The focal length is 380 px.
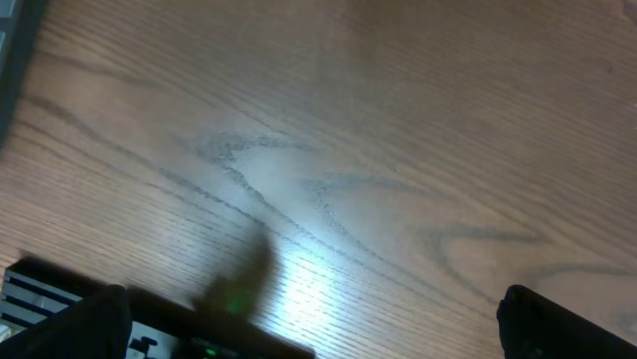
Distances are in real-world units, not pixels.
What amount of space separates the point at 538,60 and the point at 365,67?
13.8 cm

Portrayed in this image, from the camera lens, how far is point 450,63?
0.308 metres

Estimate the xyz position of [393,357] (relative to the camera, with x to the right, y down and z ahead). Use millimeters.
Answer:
(72, 171, 372)

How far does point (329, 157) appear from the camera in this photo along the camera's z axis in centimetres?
32.9

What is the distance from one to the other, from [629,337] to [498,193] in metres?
0.192

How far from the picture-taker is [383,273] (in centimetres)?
35.2

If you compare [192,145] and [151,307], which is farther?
[151,307]

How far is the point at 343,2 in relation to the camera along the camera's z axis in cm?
30.0

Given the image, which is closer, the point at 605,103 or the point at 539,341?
the point at 539,341

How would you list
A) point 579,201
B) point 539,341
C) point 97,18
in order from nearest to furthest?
point 539,341 → point 97,18 → point 579,201

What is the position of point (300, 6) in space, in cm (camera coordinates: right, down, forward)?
(-1.5, -13.7, 30.1)

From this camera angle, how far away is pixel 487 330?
0.363 m

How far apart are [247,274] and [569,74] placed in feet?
1.056

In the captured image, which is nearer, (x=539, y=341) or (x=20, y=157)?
(x=539, y=341)

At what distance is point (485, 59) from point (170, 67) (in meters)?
0.258

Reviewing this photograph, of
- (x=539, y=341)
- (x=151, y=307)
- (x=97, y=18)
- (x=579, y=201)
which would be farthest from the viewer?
(x=151, y=307)

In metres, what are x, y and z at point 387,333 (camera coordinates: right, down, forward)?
(0.065, 0.146, 0.366)

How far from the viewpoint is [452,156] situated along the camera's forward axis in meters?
0.326

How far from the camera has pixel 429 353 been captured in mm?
370

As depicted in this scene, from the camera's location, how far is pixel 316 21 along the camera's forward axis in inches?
11.96

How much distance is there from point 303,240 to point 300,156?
0.251ft

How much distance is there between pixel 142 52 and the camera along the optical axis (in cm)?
31.3

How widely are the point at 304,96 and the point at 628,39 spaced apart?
25.8 centimetres
